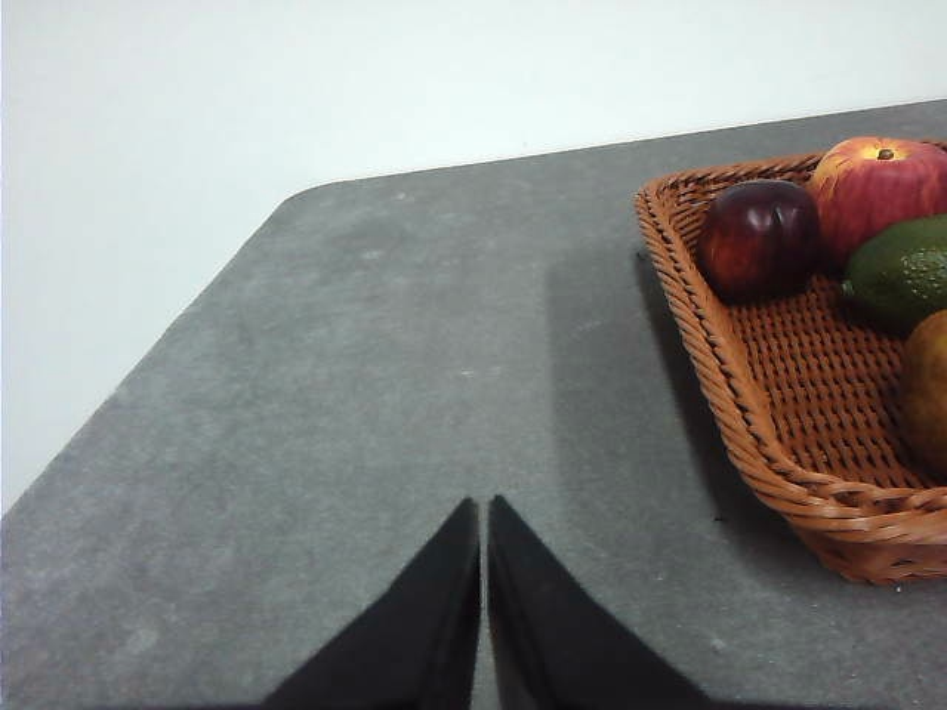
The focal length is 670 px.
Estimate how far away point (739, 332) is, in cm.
35.1
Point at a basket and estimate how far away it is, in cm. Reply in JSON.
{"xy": [796, 380], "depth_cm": 31.1}
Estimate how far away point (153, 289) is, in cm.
80.7
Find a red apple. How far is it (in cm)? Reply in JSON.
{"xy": [758, 240], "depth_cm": 34.2}
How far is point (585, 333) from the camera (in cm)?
39.7
